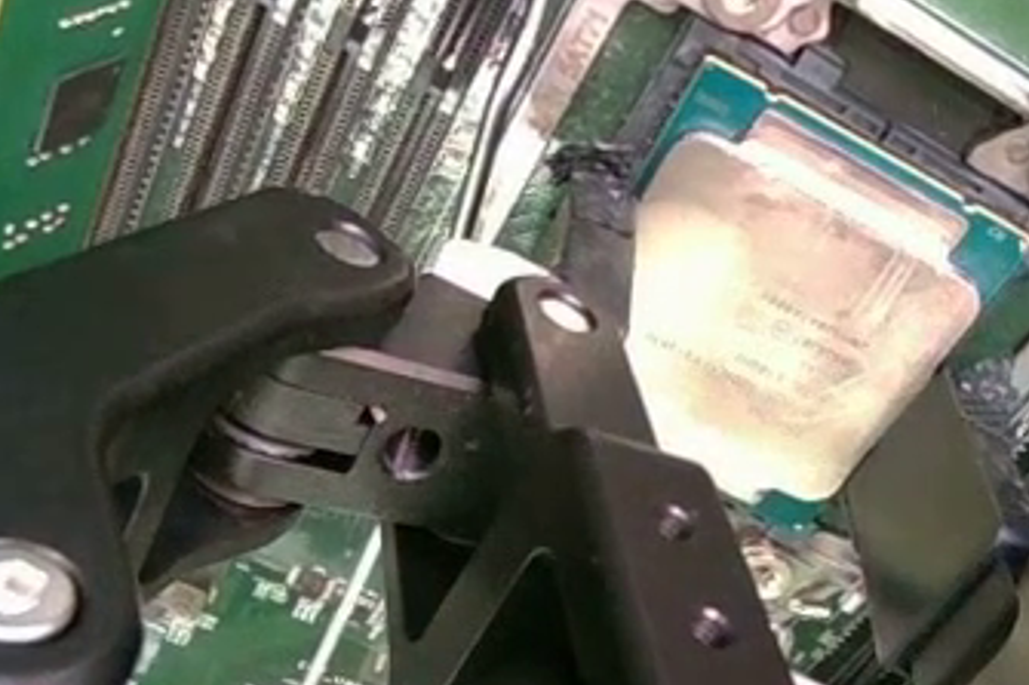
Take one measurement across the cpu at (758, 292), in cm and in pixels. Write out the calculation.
Real size ≈ 4.1 cm
Edges: (636, 223), (919, 385)
Size in pixels = √((919 − 636)² + (385 − 223)²) = 326 px
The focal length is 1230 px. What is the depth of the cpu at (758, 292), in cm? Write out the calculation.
Distance from the camera = focal length × real size ÷ size in pixels = 1230 × 4.1 ÷ 326 = 15.5 cm
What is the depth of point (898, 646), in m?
0.133
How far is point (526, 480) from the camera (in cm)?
9.4
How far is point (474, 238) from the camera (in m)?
0.152
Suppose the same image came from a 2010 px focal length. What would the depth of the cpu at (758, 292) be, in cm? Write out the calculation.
Distance from the camera = focal length × real size ÷ size in pixels = 2010 × 4.1 ÷ 326 = 25.3 cm
